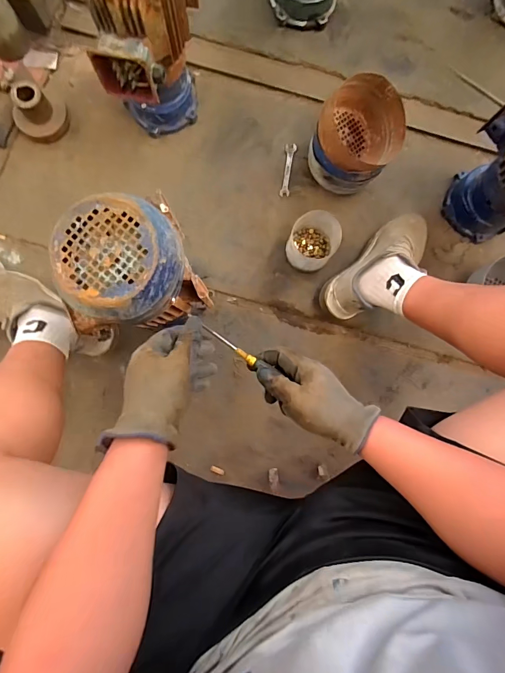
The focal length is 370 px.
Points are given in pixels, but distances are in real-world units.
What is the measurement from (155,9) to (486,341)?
770 millimetres

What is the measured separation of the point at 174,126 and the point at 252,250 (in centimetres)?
35.6

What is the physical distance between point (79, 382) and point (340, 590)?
746mm

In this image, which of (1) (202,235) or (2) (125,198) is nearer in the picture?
(2) (125,198)

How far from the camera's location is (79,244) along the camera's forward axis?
47.2 cm

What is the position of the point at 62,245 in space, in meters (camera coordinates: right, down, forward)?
(-0.240, -0.115, 0.470)

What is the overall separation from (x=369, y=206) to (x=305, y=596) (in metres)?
0.870

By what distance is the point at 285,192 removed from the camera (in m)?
0.921

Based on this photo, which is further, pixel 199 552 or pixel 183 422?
pixel 183 422

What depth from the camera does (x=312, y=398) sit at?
0.453 meters

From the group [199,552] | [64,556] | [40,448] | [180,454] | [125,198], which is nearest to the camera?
[64,556]

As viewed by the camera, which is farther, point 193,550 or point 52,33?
point 52,33

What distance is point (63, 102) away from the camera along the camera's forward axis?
35.63 inches

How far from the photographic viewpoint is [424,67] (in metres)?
0.991

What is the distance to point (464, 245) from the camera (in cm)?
94.8

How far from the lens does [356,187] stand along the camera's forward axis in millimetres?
871

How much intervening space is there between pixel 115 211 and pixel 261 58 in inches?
29.95

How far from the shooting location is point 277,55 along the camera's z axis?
0.954 m

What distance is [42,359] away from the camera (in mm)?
640

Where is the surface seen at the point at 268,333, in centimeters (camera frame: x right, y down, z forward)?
(3.9, -0.8, 88.2)

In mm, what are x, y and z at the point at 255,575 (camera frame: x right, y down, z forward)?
(3, 265, 413)

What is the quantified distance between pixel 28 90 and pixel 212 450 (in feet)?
2.969

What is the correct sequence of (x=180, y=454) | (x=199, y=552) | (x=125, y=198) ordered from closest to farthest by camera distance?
(x=199, y=552) < (x=125, y=198) < (x=180, y=454)
